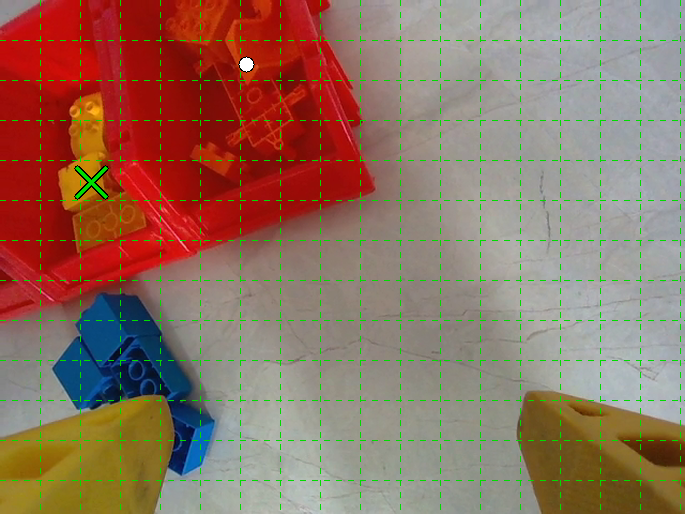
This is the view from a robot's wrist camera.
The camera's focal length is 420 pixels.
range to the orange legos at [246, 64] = 24.8 cm
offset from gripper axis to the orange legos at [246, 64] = 5.6 cm to the left, 6.6 cm up
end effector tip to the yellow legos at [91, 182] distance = 27.7 cm
